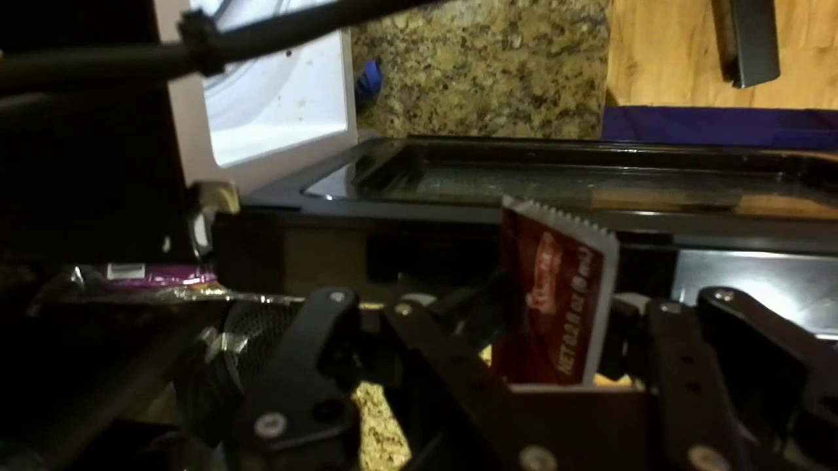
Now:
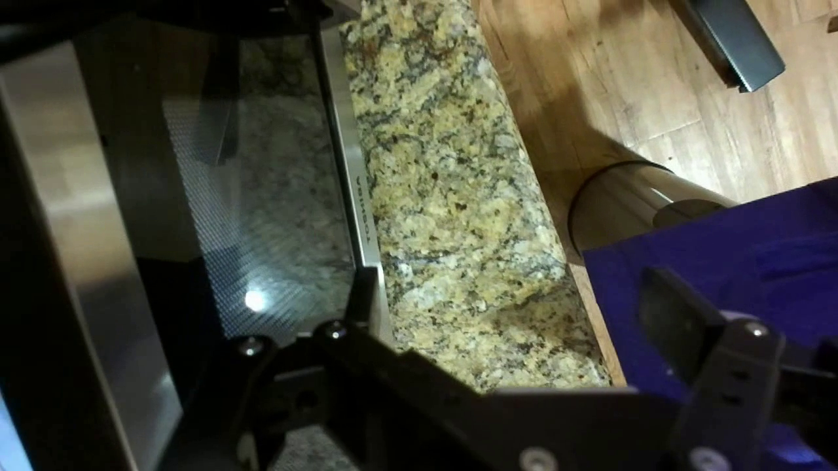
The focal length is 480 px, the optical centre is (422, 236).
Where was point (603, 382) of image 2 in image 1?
hidden
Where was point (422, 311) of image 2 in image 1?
[456, 27]
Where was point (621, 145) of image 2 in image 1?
[613, 99]
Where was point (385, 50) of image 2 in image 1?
out of view
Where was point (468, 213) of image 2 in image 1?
out of view
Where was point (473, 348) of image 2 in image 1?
[489, 86]
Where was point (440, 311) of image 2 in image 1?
[473, 33]
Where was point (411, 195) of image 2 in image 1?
out of view
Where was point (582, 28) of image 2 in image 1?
out of view
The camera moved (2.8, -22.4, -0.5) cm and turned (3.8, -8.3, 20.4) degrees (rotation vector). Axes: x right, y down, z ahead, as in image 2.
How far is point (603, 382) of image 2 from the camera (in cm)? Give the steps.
Same point in image 1: hidden, so can't triangulate
Depth ≈ 41.2 cm
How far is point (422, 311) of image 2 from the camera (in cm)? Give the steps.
Same point in image 1: (456, 27)
Lens distortion: small
Corrected for the turn = (456, 27) rotated by (-3.8, 8.3, -20.4) degrees = (455, 51)
Parallax in y = 51 − 311 = -260 px
Pixels from centre = 51 − 236 = -185 px
Depth = (focal length × move down − pixels from centre × move ahead) ÷ parallax = (480 × (-22.4) − (-185) × (-0.5)) ÷ (-260) = (-10752 − 92.5) ÷ (-260) = -10844.5 ÷ (-260) = 41.7 cm
